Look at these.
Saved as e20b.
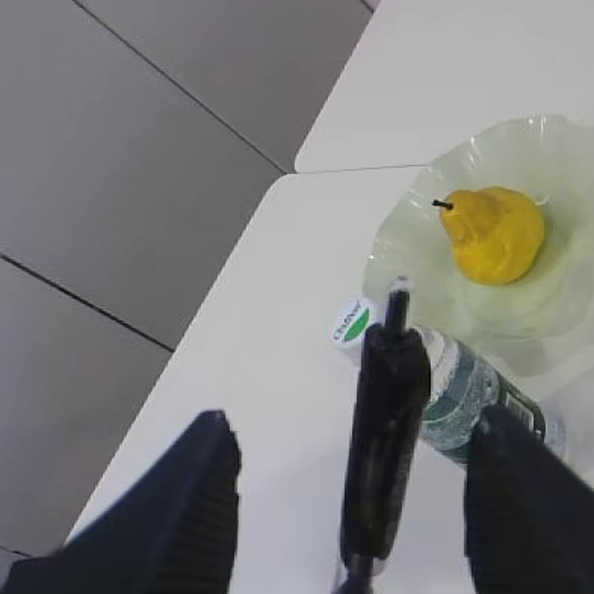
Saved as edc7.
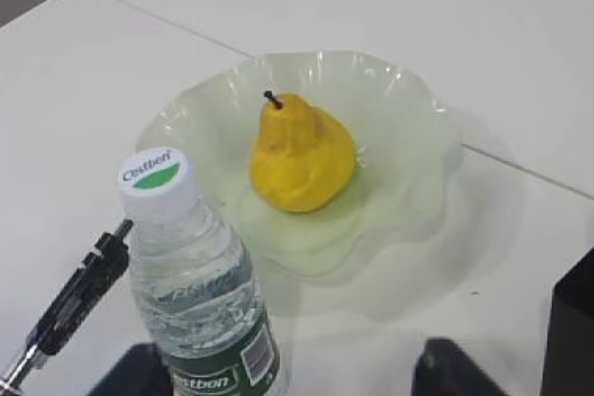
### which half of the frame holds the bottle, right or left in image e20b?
right

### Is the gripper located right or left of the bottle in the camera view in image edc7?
right

